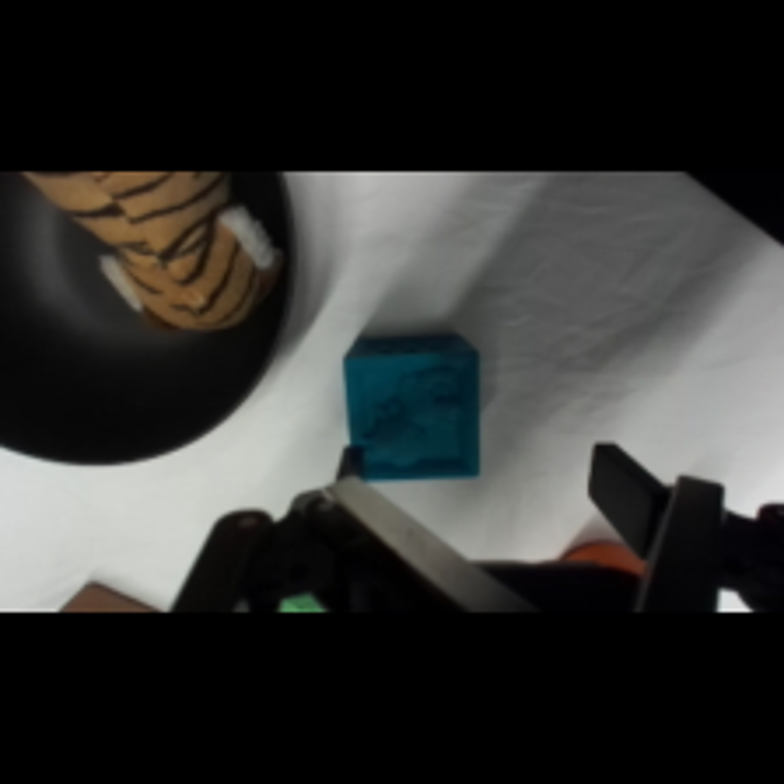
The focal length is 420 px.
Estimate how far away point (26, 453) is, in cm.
17.0
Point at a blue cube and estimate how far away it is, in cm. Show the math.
Location: (411, 400)
Opposite edges: (348, 409), (477, 409)
Apparent span = 477 − 348 = 129 px
Physical span ≈ 5.4 cm
Depth = focal length × physical span ÷ apparent span = 420 × 5.4 ÷ 129 = 17.6 cm
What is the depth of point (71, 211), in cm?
13.8
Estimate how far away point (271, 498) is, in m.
0.244
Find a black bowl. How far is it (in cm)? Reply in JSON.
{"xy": [82, 379], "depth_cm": 20.6}
